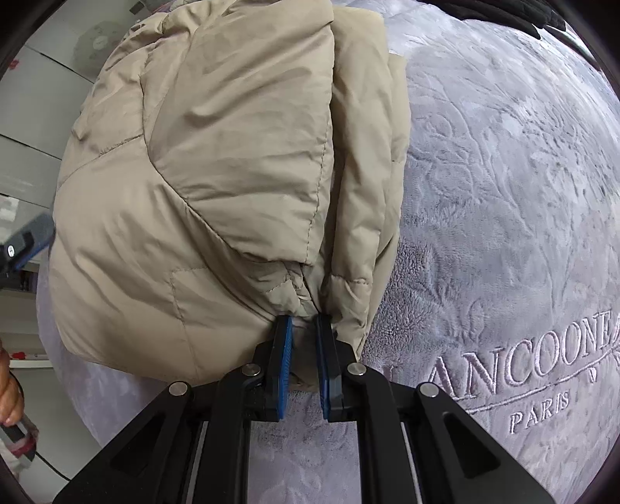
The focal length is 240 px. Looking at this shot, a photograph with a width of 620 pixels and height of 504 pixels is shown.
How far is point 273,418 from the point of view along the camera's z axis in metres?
0.06

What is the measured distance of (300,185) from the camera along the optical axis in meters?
0.09

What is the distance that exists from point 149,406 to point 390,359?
10.6cm

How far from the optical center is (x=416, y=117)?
128 millimetres

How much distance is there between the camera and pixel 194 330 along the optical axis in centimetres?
10.2

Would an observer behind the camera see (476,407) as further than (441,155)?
No

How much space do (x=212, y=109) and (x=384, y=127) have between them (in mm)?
79

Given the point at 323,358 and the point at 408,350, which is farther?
the point at 408,350

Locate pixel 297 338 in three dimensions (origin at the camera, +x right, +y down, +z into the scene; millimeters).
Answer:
(-3, 34, 105)

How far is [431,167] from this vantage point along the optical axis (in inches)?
4.70

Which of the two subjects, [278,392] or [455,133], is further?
[455,133]

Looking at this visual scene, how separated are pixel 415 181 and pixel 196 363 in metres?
0.15

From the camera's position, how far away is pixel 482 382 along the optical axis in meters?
0.09

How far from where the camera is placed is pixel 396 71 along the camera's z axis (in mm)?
96

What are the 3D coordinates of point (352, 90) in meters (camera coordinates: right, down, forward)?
(0.021, -0.077, 0.085)

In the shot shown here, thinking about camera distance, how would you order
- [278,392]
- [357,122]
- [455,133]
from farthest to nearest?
[455,133] → [357,122] → [278,392]

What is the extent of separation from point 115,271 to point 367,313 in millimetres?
128

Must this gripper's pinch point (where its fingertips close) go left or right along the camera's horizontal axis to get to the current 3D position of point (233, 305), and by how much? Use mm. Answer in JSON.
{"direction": "left", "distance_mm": 33}

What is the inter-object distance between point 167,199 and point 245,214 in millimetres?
44

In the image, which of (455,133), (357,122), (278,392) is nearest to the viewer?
(278,392)

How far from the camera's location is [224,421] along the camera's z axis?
0.172ft

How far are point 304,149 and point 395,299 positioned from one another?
81 millimetres

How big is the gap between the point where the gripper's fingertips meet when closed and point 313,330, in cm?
2.5

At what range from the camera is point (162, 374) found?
100 millimetres

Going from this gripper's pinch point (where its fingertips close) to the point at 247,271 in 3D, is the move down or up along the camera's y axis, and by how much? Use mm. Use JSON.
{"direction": "up", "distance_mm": 33}

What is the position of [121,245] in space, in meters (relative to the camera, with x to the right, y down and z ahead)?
(-0.093, -0.009, 0.096)

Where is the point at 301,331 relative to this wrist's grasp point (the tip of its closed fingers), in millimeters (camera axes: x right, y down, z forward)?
(-2, -6, -24)
